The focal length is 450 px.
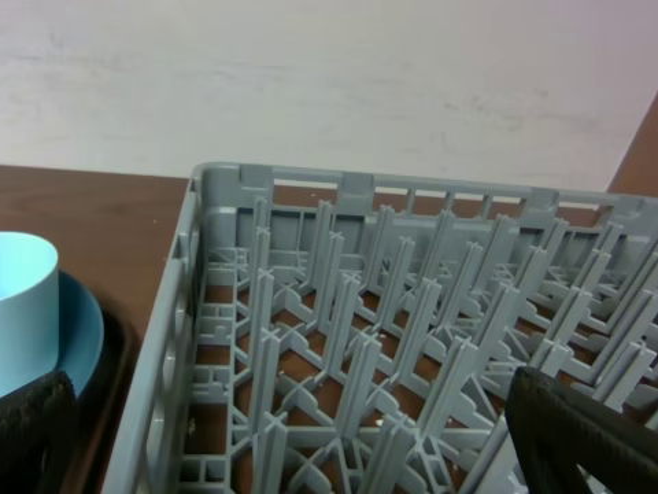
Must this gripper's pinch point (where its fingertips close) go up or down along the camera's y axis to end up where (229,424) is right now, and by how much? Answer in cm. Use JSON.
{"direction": "down", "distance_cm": 7.3}

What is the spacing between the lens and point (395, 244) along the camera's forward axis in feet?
1.42

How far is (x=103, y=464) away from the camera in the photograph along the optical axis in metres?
0.24

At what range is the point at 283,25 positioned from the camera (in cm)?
51.8

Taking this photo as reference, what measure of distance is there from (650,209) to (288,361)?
1.308 ft

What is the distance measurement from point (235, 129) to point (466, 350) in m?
0.43

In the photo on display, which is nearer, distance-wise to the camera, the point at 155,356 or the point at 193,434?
the point at 155,356

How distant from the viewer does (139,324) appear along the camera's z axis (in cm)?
33.7

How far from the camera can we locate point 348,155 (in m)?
0.62

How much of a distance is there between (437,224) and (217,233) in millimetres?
204

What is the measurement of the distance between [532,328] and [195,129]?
0.44m

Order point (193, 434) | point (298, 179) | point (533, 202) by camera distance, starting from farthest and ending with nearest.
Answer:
1. point (533, 202)
2. point (298, 179)
3. point (193, 434)

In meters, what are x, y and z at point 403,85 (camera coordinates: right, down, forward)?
(0.094, -0.207, 0.582)

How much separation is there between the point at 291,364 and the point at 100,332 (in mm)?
134

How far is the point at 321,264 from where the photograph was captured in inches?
15.86

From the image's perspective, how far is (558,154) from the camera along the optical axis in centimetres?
67.7

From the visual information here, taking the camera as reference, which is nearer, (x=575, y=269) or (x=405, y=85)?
(x=575, y=269)

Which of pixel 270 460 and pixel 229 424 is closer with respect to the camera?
pixel 270 460

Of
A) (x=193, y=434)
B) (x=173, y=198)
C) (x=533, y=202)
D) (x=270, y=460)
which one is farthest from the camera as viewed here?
(x=173, y=198)

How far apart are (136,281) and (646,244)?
50.6 centimetres

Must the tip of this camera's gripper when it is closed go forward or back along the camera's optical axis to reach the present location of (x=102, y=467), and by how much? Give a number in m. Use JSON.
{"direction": "forward", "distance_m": 0.140}

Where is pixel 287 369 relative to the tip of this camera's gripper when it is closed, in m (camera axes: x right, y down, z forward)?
(-0.020, 0.054, 0.225)

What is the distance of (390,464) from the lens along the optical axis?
0.685 feet

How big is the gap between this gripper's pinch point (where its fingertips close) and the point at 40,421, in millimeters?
46

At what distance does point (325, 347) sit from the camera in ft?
1.13

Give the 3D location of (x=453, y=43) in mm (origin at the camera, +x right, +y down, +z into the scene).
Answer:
(152, -252, 565)

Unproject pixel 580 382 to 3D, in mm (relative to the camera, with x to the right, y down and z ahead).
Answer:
(193, 105, 365)
